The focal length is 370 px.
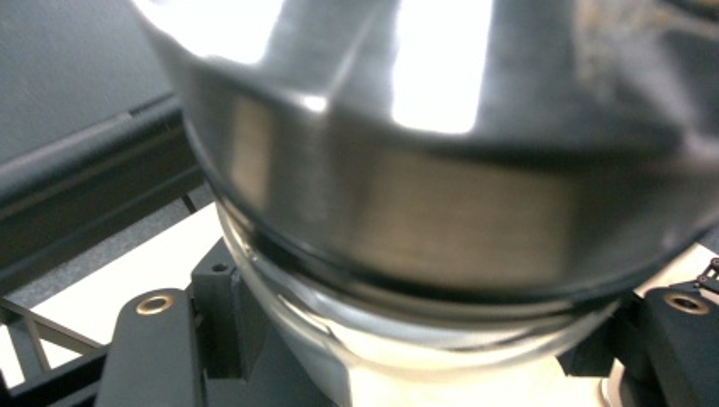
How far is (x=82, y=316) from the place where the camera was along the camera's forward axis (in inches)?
14.68

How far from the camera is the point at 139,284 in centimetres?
39.6

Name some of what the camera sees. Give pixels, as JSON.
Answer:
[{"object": "lid", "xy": [441, 189]}]

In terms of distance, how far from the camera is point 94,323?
0.37 m

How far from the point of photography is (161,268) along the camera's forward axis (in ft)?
1.34

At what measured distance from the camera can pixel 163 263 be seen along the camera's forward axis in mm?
412
